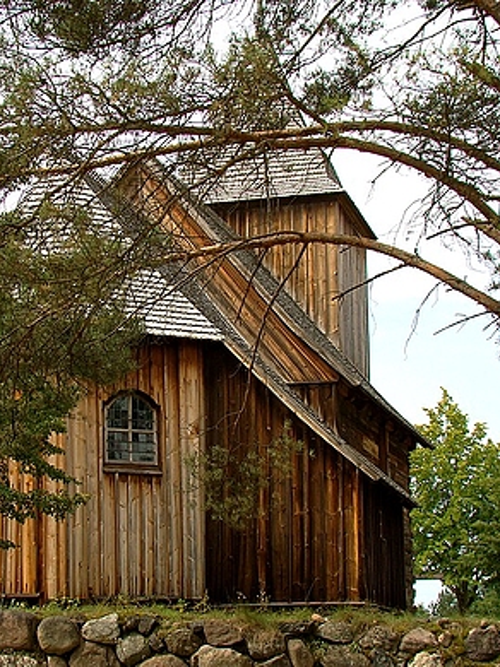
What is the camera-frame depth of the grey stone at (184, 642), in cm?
1060.2
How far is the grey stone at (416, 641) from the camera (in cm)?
1020.3
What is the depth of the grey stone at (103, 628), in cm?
1078.9
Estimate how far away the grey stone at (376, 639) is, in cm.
1034.8
